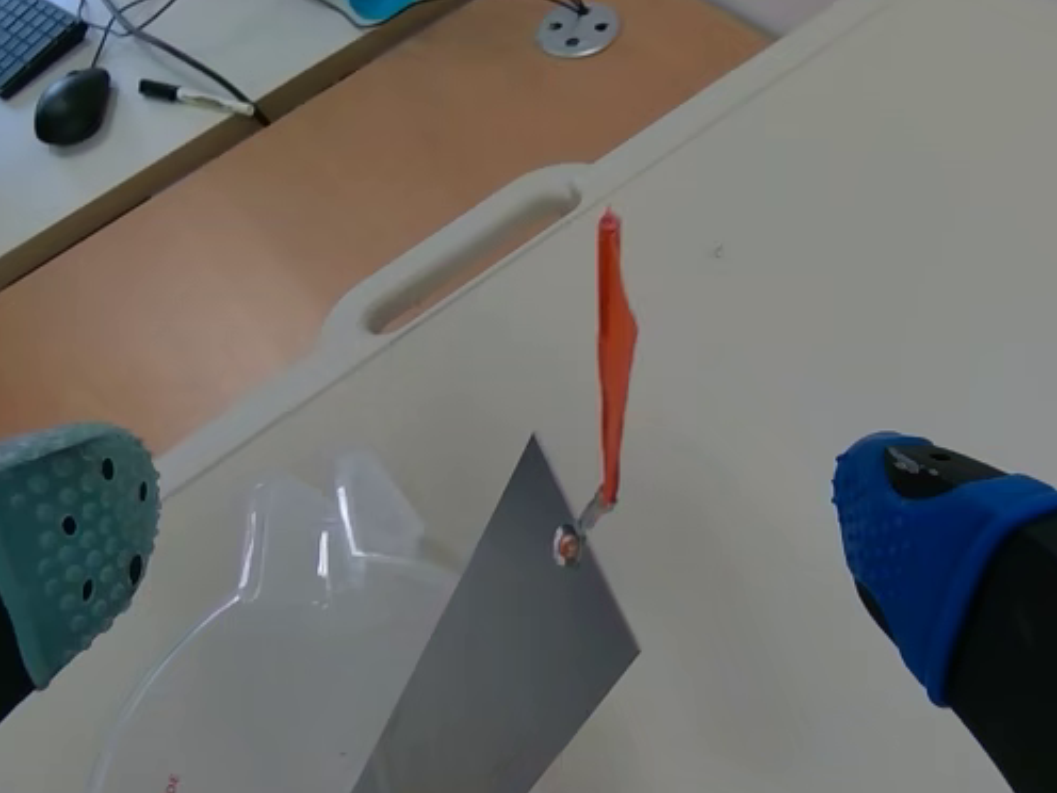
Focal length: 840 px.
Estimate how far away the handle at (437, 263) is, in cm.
34.6
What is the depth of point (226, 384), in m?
0.617
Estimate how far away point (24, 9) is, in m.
0.869
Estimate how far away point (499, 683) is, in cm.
14.9
